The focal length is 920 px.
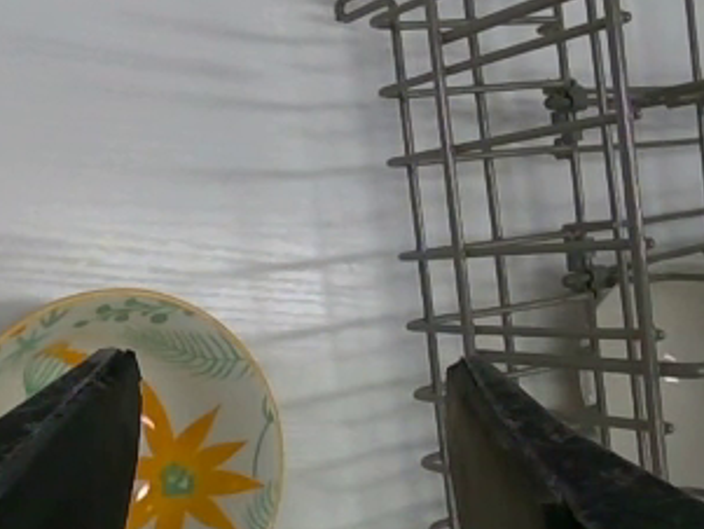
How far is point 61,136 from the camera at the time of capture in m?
0.341

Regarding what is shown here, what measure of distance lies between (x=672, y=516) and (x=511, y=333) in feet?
1.184

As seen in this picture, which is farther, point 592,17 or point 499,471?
point 592,17

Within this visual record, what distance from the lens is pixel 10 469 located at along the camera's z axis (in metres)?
0.093

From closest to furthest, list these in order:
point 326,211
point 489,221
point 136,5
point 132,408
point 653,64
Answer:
point 132,408
point 136,5
point 326,211
point 489,221
point 653,64

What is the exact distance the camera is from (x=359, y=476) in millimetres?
404

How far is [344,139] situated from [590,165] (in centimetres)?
15.8

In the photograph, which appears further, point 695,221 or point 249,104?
point 695,221

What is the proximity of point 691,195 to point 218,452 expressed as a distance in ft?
1.119

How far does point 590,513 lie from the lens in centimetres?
8.1

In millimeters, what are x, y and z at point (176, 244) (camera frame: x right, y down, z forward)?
(-70, -8, 364)

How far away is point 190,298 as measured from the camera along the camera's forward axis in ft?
1.198

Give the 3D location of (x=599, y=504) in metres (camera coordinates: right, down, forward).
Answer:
(0.023, 0.022, 0.085)

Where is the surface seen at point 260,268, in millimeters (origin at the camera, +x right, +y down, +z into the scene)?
(-38, 1, 384)

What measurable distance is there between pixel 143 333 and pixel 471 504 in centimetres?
22.0

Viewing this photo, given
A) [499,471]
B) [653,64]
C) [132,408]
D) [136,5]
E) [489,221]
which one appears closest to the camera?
[499,471]

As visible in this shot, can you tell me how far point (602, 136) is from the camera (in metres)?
0.495

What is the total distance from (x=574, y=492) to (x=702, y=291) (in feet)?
1.296

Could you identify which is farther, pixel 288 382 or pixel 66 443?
pixel 288 382

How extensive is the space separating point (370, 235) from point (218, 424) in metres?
0.122

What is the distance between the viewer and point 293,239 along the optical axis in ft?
1.291

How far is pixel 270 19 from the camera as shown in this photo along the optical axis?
394 millimetres

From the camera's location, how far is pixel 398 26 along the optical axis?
0.426 metres
